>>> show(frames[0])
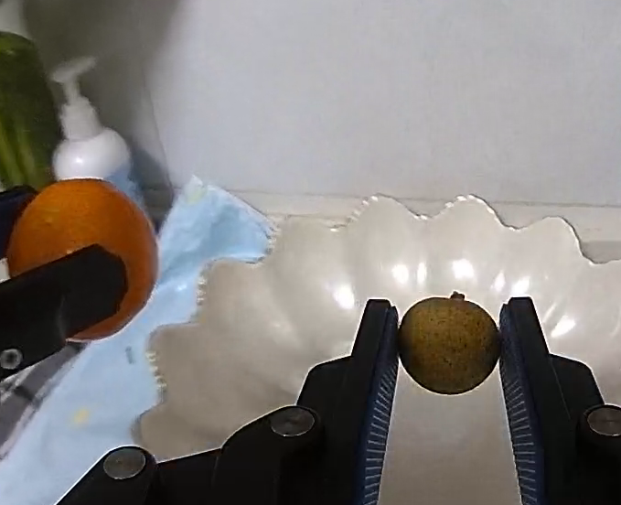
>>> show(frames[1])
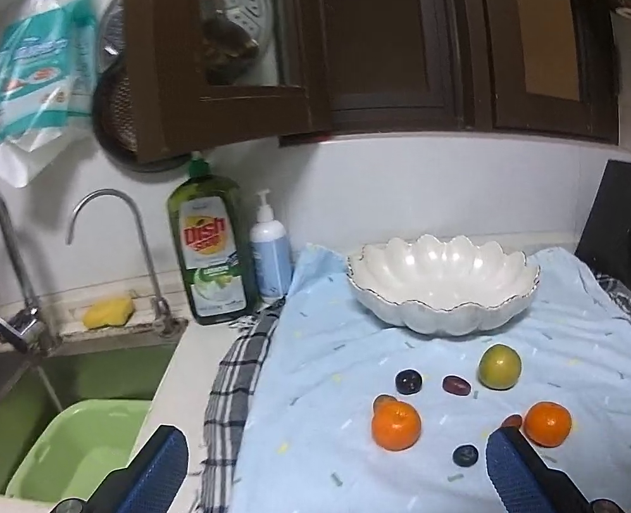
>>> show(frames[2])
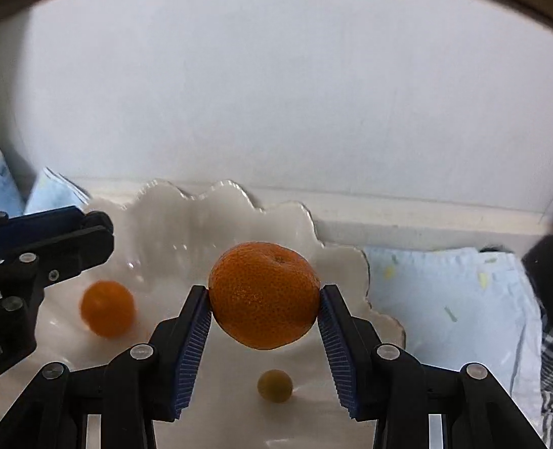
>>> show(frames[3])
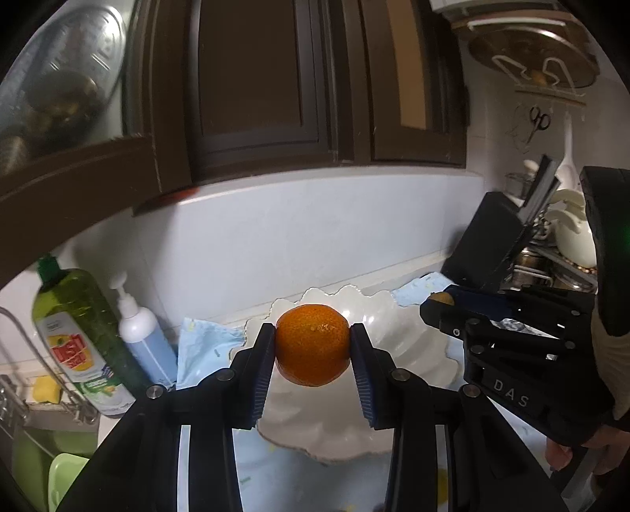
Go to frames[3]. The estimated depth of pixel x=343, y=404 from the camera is 27.2 cm.
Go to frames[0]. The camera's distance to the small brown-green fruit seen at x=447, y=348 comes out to 11.2 cm.
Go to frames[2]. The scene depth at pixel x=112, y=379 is 6.4 cm.
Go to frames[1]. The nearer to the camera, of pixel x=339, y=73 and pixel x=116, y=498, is pixel x=116, y=498.
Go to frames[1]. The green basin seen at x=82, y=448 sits 57.8 cm from the camera.
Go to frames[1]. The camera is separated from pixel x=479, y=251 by 62.5 cm.
